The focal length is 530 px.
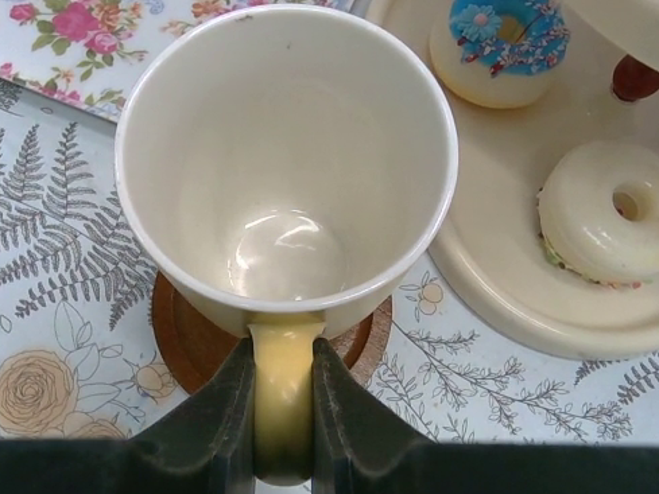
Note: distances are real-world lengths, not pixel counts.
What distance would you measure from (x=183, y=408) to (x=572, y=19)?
0.329 metres

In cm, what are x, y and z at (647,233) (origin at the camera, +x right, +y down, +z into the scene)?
(14.0, -0.6, 24.4)

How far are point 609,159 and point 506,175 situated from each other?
4.7cm

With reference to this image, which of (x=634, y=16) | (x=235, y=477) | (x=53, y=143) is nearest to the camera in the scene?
(x=235, y=477)

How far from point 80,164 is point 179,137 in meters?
0.151

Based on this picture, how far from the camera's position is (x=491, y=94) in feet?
0.918

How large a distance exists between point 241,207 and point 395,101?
0.067 meters

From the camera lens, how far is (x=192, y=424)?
0.273 feet

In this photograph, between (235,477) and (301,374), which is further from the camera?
(301,374)

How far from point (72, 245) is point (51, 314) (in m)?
0.035

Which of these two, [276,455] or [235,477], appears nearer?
[235,477]

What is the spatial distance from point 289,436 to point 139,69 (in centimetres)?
24.0

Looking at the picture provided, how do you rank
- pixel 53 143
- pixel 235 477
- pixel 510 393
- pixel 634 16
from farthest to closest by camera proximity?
pixel 53 143 > pixel 510 393 > pixel 634 16 > pixel 235 477

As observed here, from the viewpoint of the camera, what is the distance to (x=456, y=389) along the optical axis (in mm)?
246

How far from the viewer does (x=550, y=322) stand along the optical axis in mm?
245

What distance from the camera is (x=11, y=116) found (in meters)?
0.272

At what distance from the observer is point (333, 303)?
0.379ft

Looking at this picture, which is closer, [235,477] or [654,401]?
[235,477]

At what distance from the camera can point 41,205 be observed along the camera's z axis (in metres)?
0.256

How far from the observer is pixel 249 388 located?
104mm

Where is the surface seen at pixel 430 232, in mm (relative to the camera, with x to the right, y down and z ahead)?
(23, -3, 123)

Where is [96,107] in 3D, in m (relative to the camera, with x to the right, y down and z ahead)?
(-0.122, -0.073, 0.273)

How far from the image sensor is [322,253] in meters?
0.192
